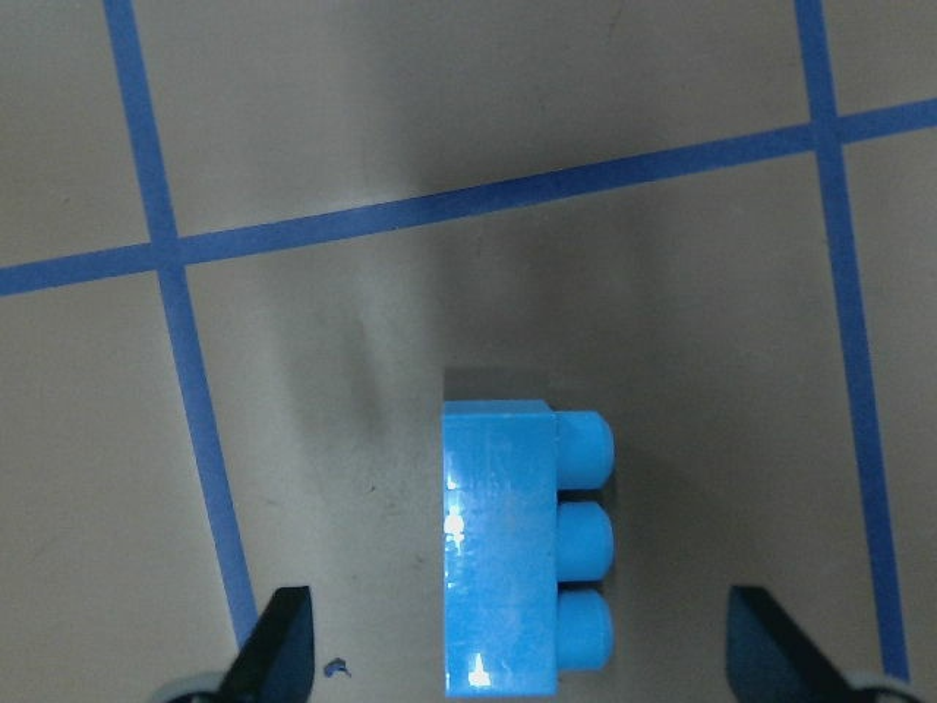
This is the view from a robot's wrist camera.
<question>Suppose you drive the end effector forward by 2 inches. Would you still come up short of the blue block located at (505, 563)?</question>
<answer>no</answer>
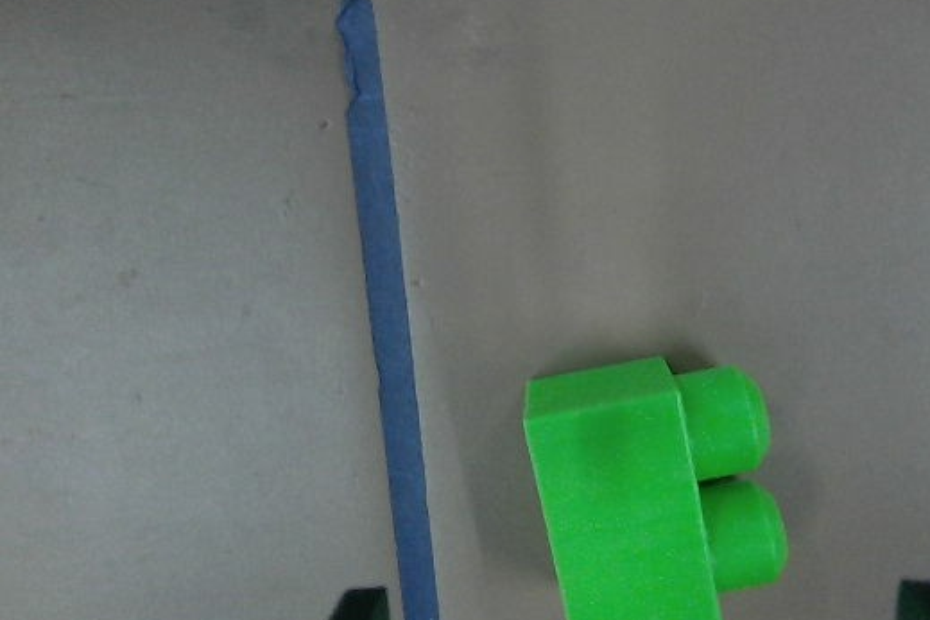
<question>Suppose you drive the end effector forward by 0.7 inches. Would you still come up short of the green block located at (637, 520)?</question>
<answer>yes</answer>
